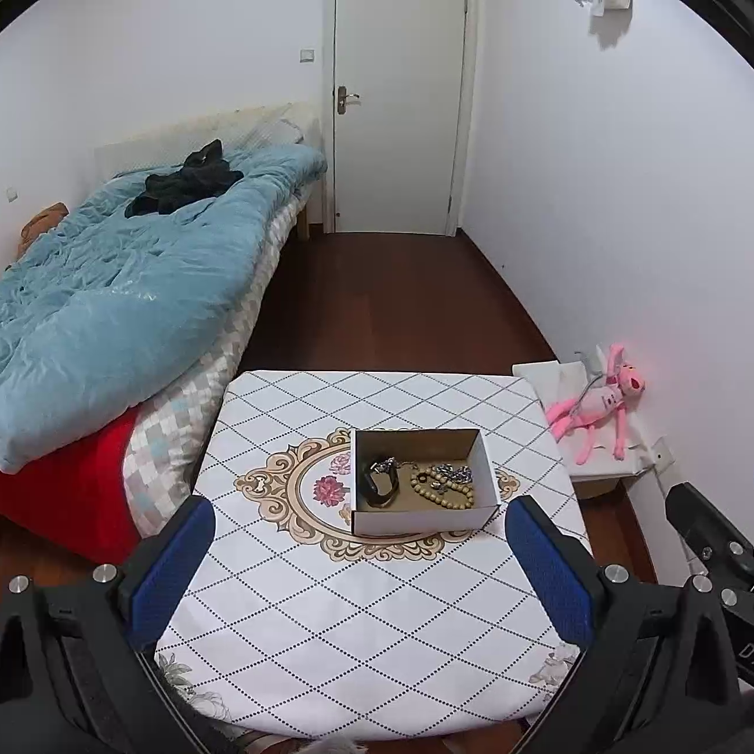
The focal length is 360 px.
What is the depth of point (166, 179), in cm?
123.1
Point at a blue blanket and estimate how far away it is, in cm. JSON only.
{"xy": [111, 302], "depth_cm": 50.4}
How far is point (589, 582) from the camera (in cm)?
6.3
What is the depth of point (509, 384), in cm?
63.5
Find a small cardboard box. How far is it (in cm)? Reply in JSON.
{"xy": [411, 514], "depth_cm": 39.1}
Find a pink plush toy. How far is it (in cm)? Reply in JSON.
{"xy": [594, 404], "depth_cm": 85.6}
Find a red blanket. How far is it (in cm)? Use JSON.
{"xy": [69, 498], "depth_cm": 44.0}
